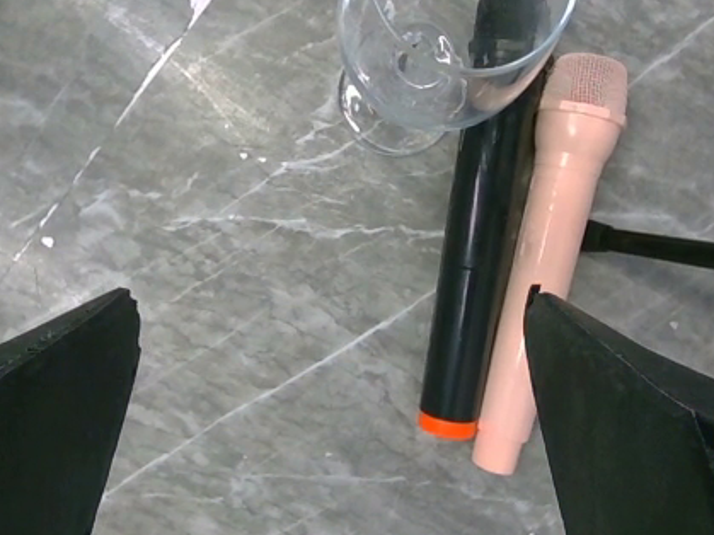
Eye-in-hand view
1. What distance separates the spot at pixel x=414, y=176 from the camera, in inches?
15.3
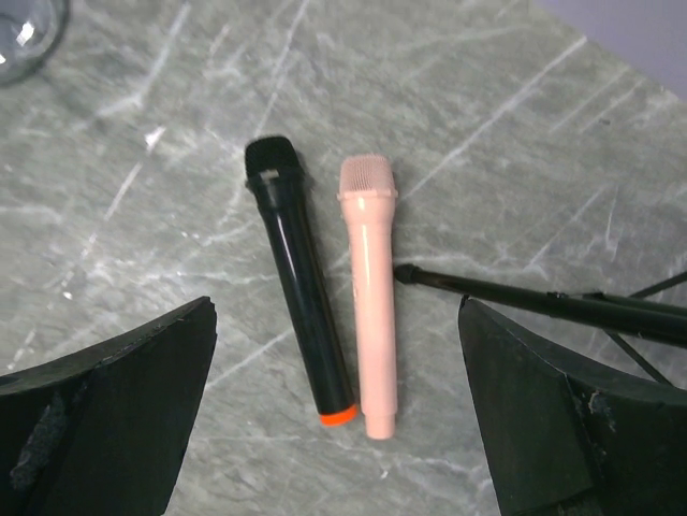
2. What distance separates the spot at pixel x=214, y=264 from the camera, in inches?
14.9
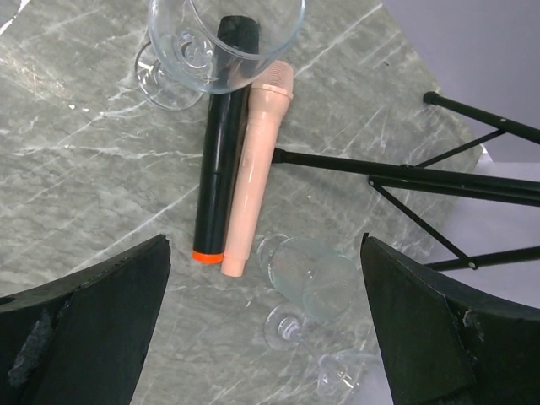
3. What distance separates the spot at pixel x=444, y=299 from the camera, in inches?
3.0
